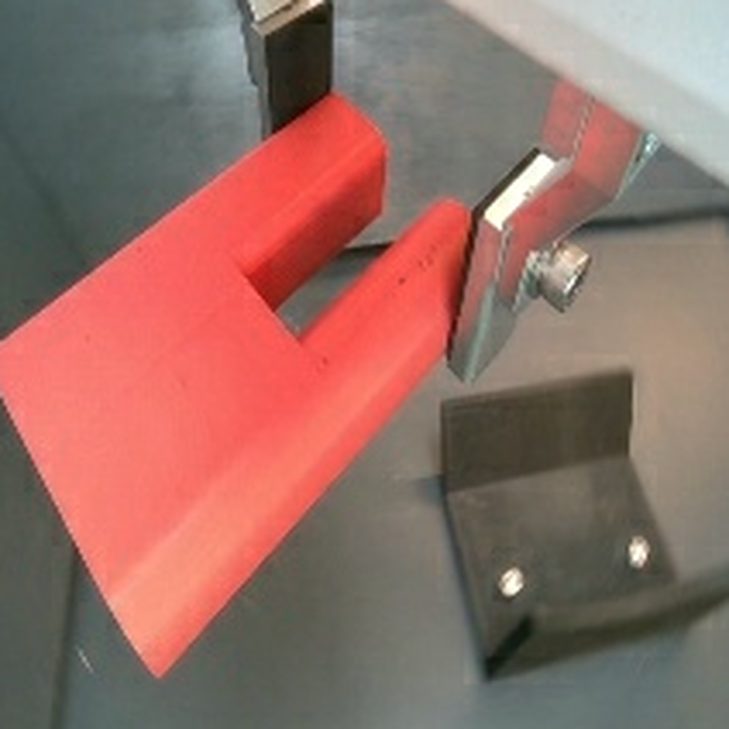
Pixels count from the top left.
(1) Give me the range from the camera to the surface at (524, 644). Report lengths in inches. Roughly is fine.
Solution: ~9 in.
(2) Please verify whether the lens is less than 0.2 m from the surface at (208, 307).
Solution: Yes.
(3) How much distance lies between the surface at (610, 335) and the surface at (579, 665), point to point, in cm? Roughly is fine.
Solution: ~18 cm.
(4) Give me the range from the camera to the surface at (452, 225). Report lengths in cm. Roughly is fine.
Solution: ~14 cm.
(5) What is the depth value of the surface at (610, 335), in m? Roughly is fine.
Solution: ~0.38 m.
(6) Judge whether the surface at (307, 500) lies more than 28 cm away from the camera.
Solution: No.
